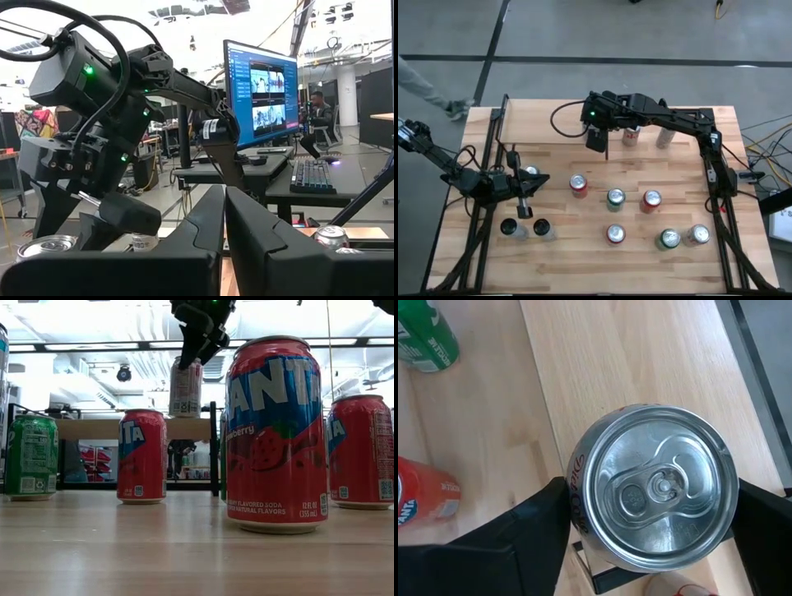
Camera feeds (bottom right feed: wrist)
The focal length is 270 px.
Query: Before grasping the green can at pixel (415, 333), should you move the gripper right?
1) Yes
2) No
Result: 2) No
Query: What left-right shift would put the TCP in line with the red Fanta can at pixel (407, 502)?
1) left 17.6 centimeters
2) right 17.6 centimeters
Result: 1) left 17.6 centimeters
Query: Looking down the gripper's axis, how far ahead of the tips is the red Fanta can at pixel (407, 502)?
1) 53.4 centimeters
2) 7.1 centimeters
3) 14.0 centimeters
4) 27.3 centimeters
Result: 2) 7.1 centimeters
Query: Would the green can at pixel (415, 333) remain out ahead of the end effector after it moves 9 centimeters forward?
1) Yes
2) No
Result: 1) Yes
